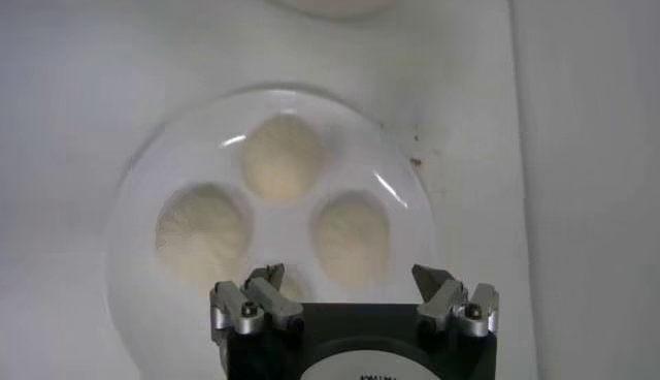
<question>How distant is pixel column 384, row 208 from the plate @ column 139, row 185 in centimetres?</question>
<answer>23.4 cm</answer>
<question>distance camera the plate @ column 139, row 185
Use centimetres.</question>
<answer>29.8 cm</answer>
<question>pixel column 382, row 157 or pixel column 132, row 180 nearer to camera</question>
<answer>pixel column 132, row 180</answer>
